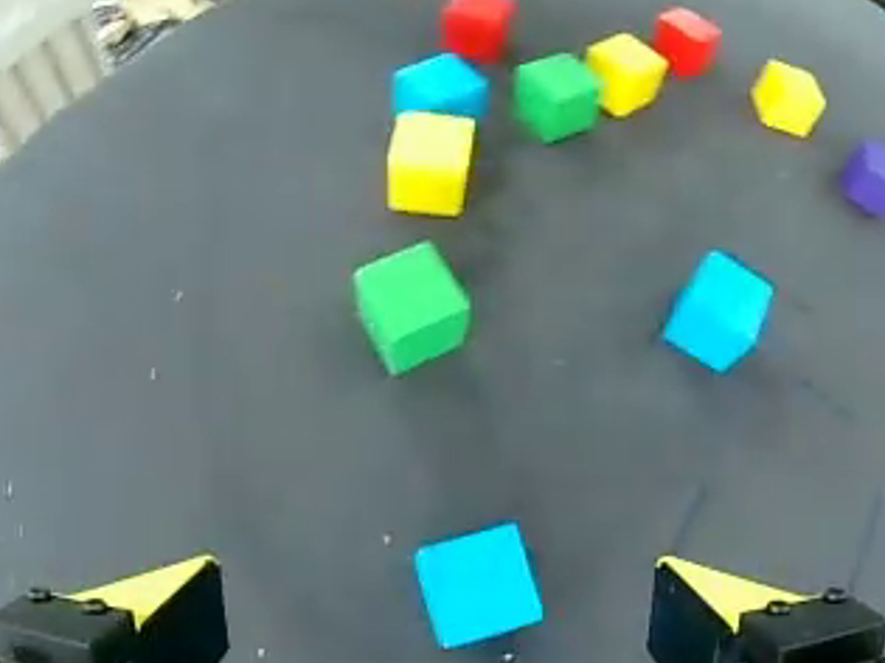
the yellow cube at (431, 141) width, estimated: 0.033 meters
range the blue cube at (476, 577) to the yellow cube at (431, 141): 0.164 meters
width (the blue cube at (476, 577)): 0.030 meters
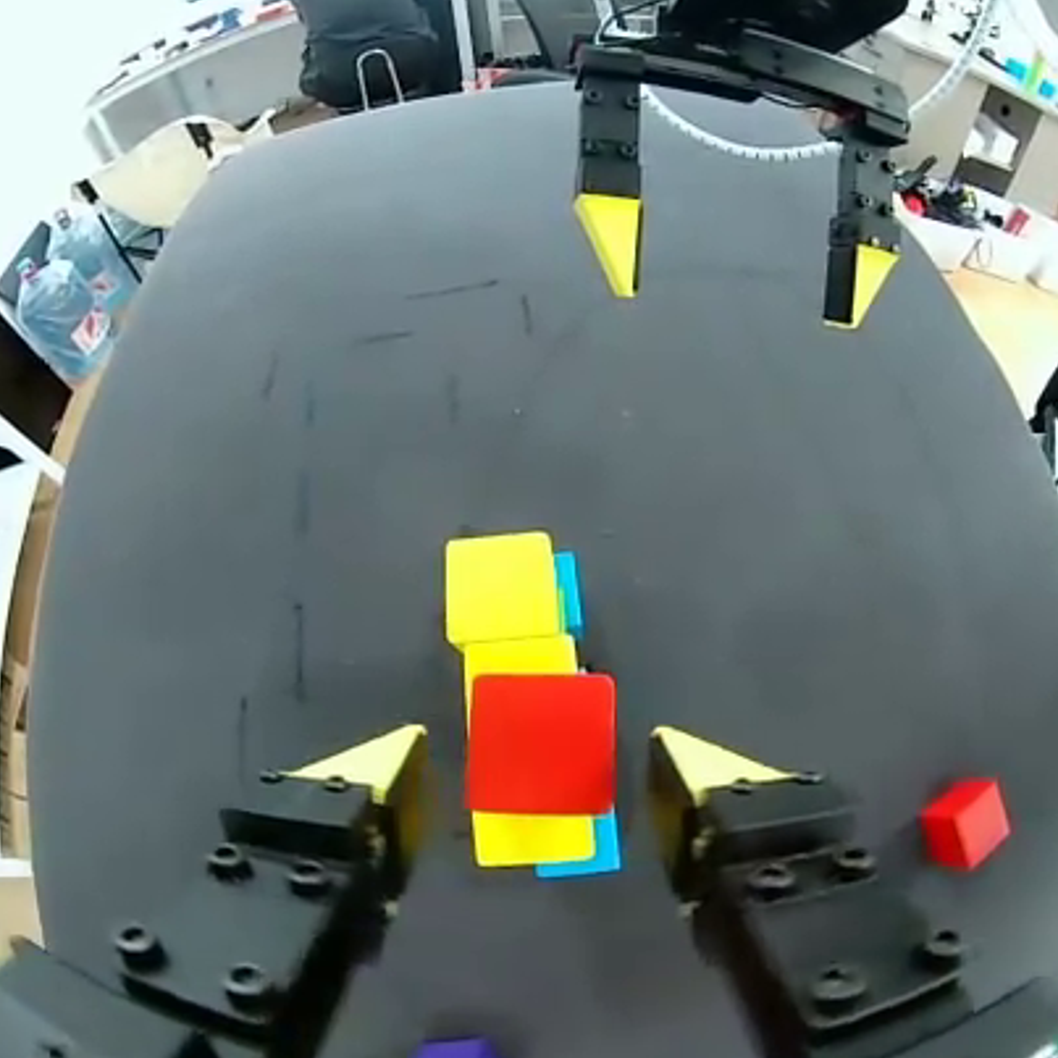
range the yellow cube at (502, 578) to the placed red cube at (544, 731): 0.054 meters
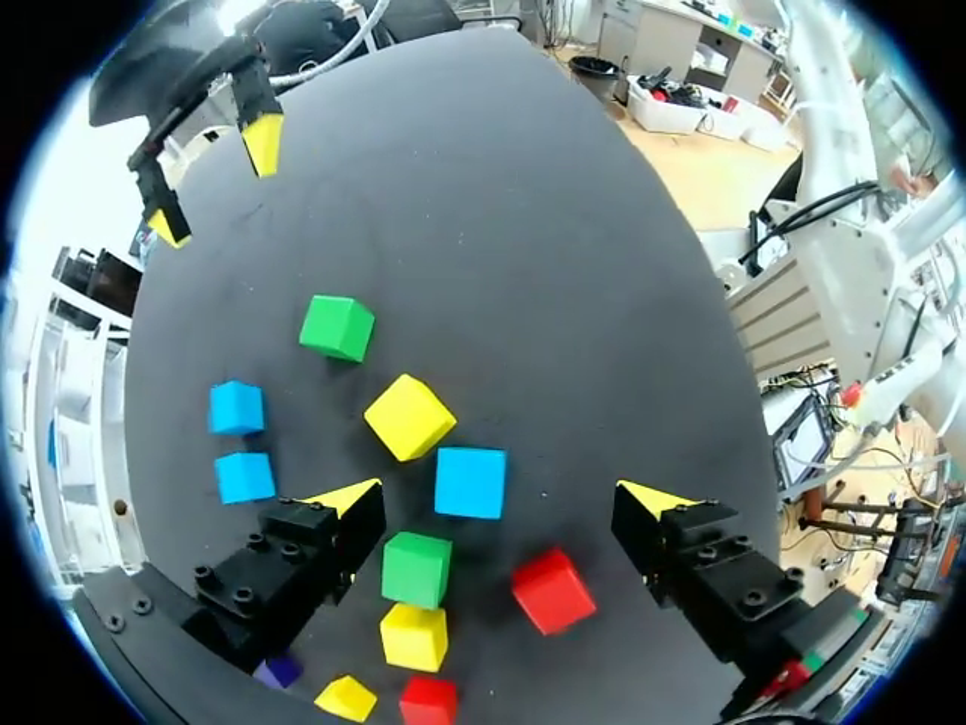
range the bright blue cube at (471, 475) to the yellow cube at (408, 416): 0.039 meters
